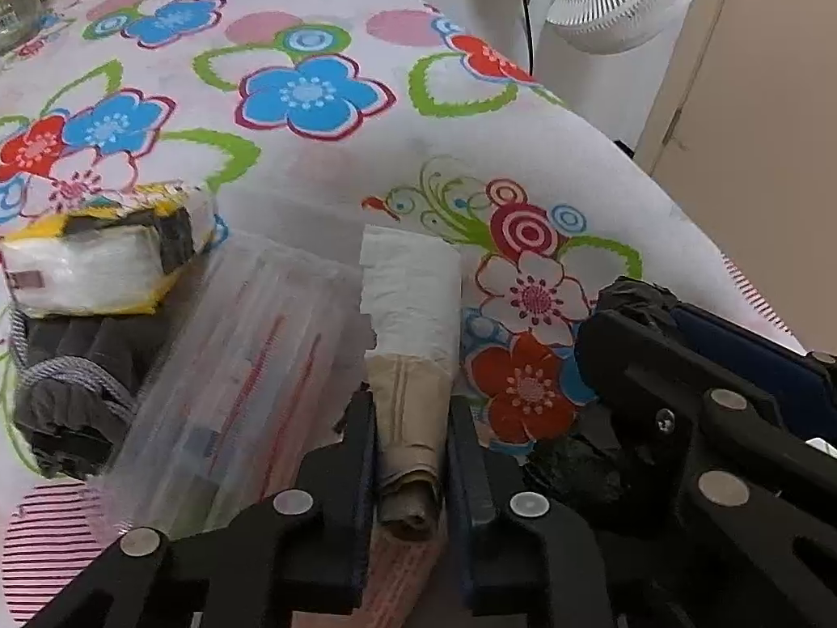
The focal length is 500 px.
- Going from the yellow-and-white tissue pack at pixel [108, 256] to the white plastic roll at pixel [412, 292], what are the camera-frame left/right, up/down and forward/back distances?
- Right by 0.078 meters, down by 0.010 meters, forward by 0.021 meters.
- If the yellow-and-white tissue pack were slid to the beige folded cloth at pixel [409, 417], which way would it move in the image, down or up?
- Down.
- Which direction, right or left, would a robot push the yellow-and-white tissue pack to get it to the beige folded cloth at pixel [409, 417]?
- Right.
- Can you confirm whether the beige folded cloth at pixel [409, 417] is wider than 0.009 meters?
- Yes.
